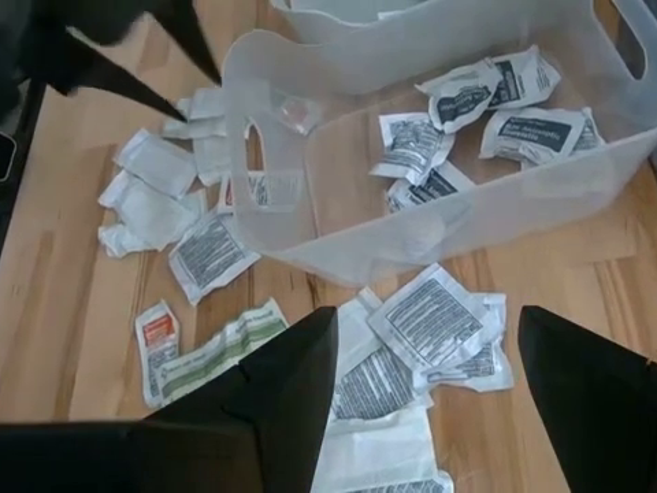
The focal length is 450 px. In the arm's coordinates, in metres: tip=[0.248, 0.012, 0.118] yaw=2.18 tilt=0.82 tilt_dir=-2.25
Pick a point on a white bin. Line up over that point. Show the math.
White bin: pixel (574, 185)
Spot straight below the gripper: (486, 383)
Offset right in the image ≈ 0.048 m
Offset up in the image ≈ 0.075 m
Image right, in the arm's axes = (cos(yaw), sin(yaw)) = (cos(2.18), sin(2.18)) = (-0.572, 0.820)
Image up, in the arm's axes = (-sin(yaw), cos(yaw)) = (-0.820, -0.572)
Move = offset right × image right + offset up × image up = 0.048 × (-0.572, 0.820) + 0.075 × (-0.820, -0.572) = (-0.089, -0.004) m
New position = tip + move = (0.248, 0.012) + (-0.089, -0.004) = (0.159, 0.008) m
Length of the move = √((-0.089)² + (-0.004)²) = 0.089 m
Lined up before the move (within 0.02 m)? 0.089 ≥ 0.02, so no
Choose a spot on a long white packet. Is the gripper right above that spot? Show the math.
Long white packet: pixel (210, 258)
Spot straight below the gripper: (486, 383)
Offset right in the image ≈ -0.168 m
Offset up in the image ≈ 0.082 m
Image right, in the arm's axes = (cos(yaw), sin(yaw)) = (cos(2.18), sin(2.18)) = (-0.572, 0.820)
Image up, in the arm's axes = (-sin(yaw), cos(yaw)) = (-0.820, -0.572)
Move = offset right × image right + offset up × image up = -0.168 × (-0.572, 0.820) + 0.082 × (-0.820, -0.572) = (0.029, -0.185) m
New position = tip + move = (0.248, 0.012) + (0.029, -0.185) = (0.277, -0.173) m
Length of the move = √(0.029² + (-0.185)²) = 0.187 m
Lined up (within 0.02 m)? 0.187 ≥ 0.02, so no
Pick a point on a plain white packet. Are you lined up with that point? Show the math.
Plain white packet: pixel (152, 158)
Spot straight below the gripper: (486, 383)
Offset right in the image ≈ -0.230 m
Offset up in the image ≈ 0.167 m
Image right, in the arm's axes = (cos(yaw), sin(yaw)) = (cos(2.18), sin(2.18)) = (-0.572, 0.820)
Image up, in the arm's axes = (-sin(yaw), cos(yaw)) = (-0.820, -0.572)
Move = offset right × image right + offset up × image up = -0.230 × (-0.572, 0.820) + 0.167 × (-0.820, -0.572) = (-0.005, -0.284) m
New position = tip + move = (0.248, 0.012) + (-0.005, -0.284) = (0.243, -0.272) m
Length of the move = √((-0.005)² + (-0.284)²) = 0.284 m
Lined up (within 0.02 m)? 0.284 ≥ 0.02, so no
